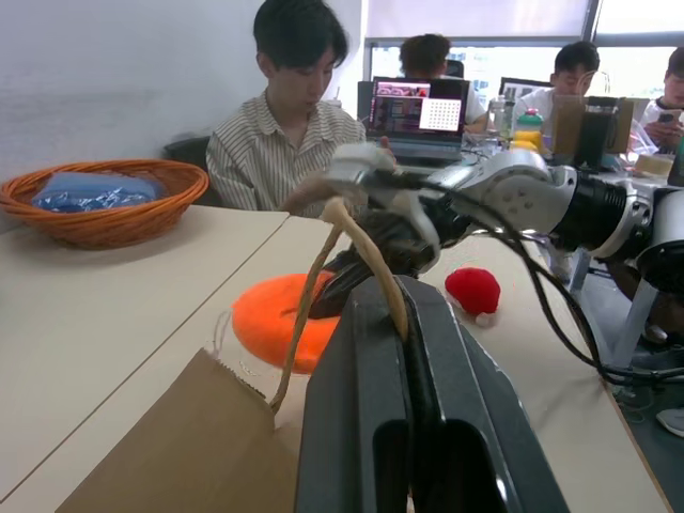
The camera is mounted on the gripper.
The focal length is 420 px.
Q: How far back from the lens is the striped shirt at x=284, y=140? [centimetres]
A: 95.6 cm
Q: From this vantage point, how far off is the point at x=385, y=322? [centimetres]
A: 7.2 cm
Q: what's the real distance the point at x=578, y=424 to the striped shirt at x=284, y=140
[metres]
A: 0.806 m
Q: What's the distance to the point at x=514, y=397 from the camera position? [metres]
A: 0.062 m
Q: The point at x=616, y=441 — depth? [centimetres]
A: 32.1 cm
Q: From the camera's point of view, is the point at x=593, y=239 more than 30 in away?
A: no
